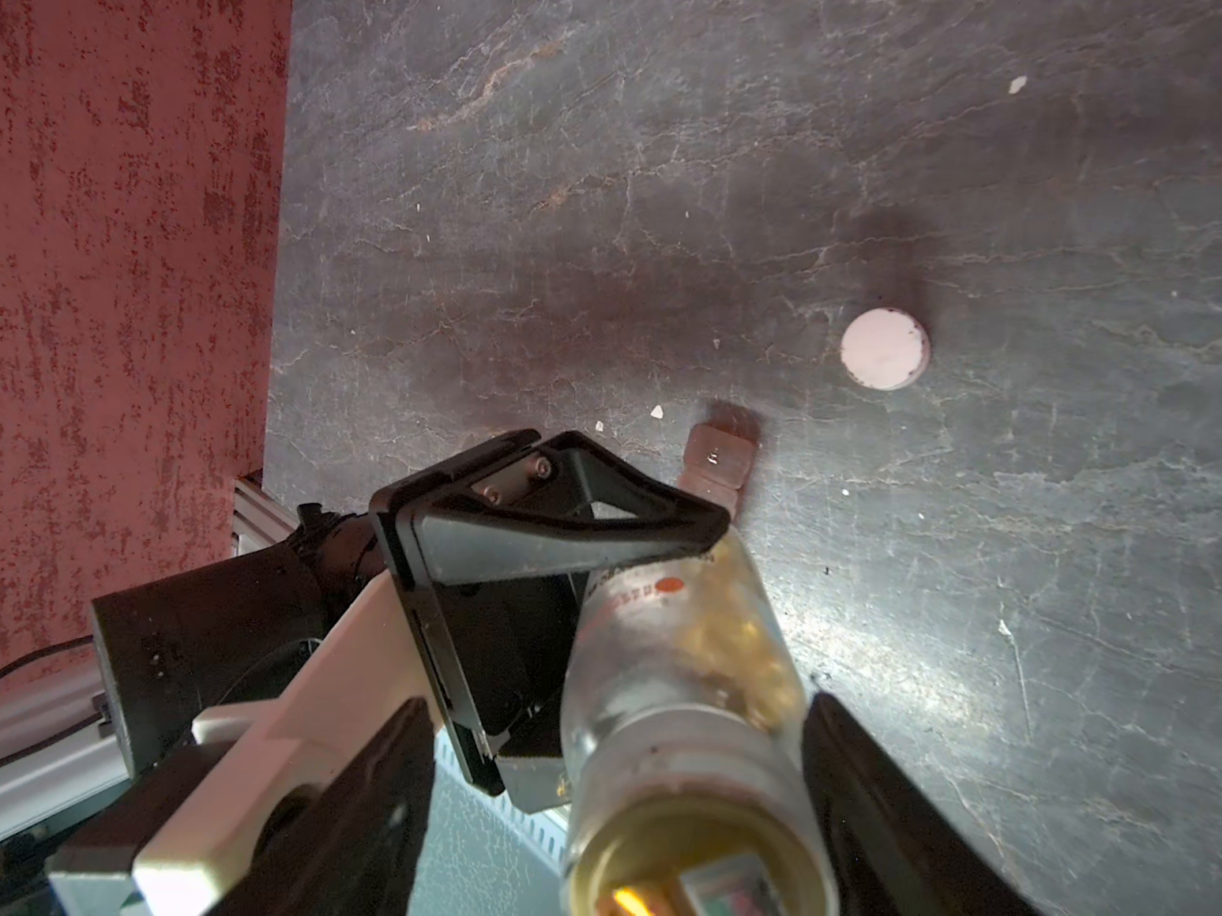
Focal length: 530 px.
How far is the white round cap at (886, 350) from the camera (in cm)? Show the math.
Actual size ≈ 3.3 cm
Endpoints: (858, 316), (912, 381)
Size in the image = sqrt((912 - 858)^2 + (381 - 316)^2) = 85 px
Distance from the camera = focal length * actual size / size in the image = 530 * 3.3 / 85 = 20.6 cm
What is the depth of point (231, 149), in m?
0.60
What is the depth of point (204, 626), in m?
0.18
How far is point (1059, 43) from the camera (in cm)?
24.2
